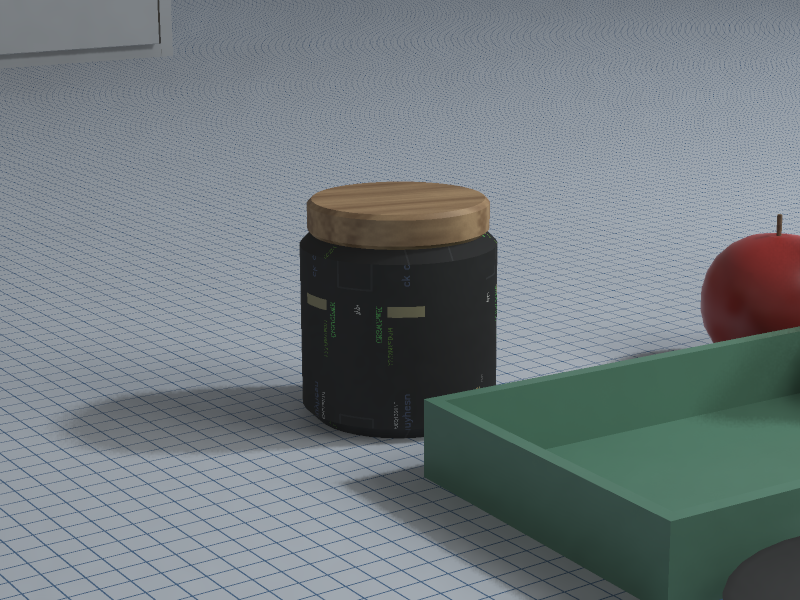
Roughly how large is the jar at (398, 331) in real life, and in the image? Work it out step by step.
Real size: about 11.8 cm
Endpoints: (398, 182), (398, 437)
Size in pixels = 437 - 182 = 255 px
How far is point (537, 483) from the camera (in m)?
0.597
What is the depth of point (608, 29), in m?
2.507
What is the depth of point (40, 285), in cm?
97.8
